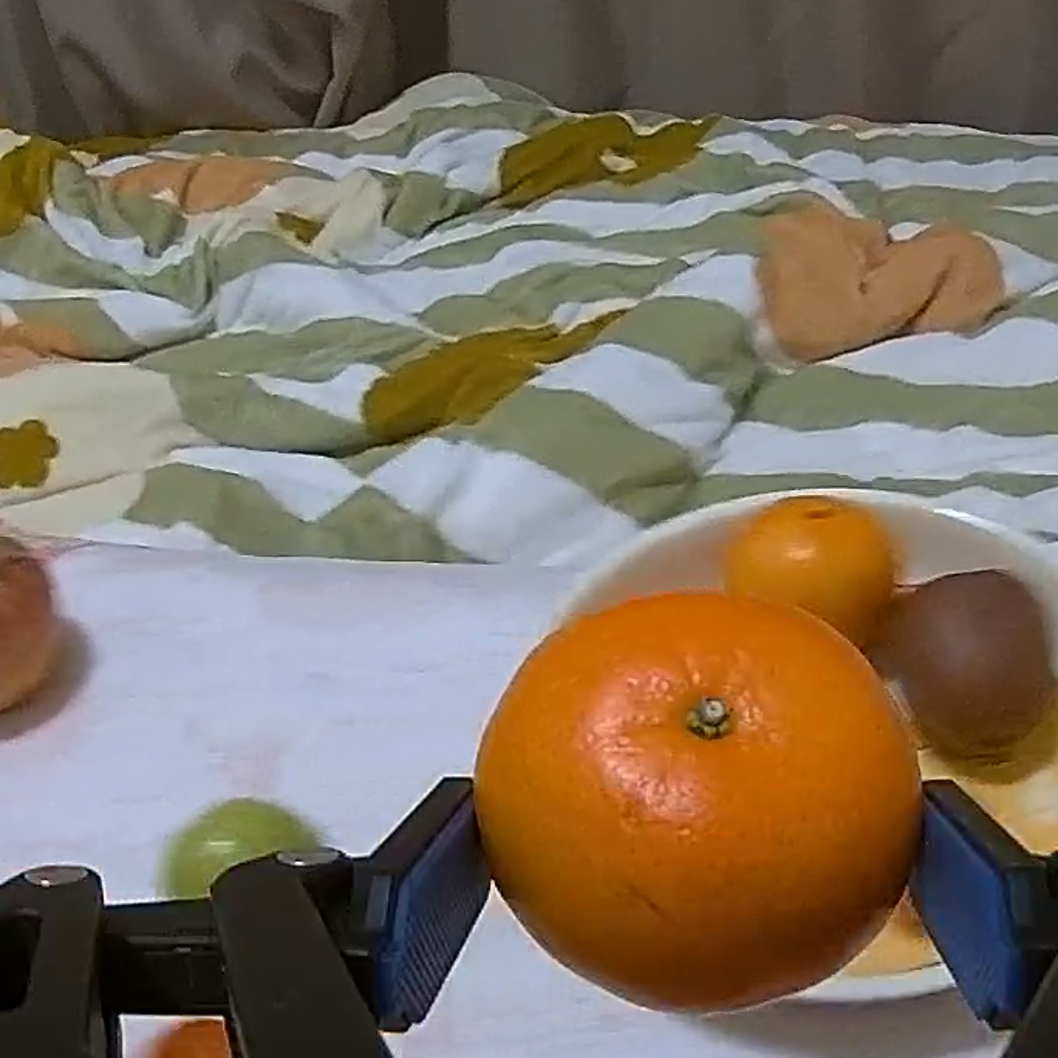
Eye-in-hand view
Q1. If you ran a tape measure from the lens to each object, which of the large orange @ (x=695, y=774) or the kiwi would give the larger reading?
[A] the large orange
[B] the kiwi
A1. B

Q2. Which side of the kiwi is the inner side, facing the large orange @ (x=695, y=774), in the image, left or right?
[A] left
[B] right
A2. A

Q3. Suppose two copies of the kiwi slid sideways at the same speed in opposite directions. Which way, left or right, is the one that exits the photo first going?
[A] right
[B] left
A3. A

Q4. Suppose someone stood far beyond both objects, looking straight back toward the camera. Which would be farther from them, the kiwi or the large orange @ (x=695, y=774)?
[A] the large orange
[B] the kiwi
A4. A

